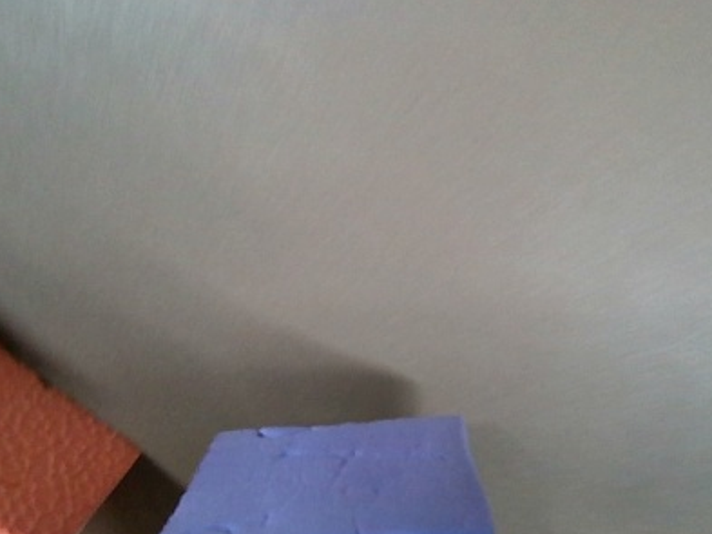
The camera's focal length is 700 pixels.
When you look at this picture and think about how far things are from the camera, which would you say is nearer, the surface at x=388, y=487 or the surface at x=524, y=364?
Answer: surface at x=388, y=487
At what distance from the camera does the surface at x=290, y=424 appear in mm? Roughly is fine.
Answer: 196
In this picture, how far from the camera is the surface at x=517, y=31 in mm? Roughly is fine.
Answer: 184
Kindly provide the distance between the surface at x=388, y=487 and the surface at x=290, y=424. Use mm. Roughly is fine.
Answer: 70
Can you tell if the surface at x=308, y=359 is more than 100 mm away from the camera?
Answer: yes
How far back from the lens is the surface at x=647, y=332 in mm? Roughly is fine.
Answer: 191
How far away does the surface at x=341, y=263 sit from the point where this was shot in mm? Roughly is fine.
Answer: 191
